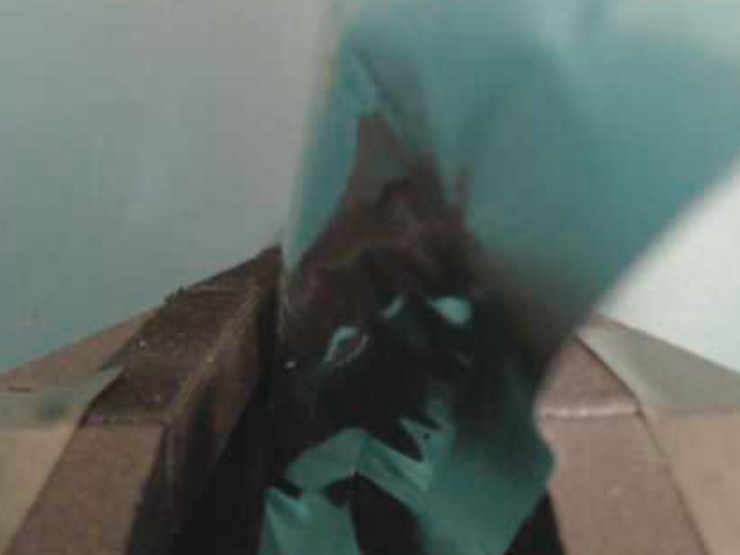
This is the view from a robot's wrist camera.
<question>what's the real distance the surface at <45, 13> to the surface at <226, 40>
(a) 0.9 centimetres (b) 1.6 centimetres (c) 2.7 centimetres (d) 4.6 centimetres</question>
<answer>(c)</answer>
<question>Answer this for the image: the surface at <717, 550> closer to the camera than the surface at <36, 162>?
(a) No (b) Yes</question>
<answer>(b)</answer>
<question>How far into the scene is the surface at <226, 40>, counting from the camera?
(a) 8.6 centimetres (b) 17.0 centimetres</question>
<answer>(b)</answer>
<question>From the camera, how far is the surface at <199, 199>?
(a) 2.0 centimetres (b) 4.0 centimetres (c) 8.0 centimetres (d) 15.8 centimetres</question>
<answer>(d)</answer>
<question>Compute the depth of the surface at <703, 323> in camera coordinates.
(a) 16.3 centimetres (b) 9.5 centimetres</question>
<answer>(a)</answer>
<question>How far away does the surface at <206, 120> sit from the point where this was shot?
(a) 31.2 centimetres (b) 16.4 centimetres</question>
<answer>(b)</answer>
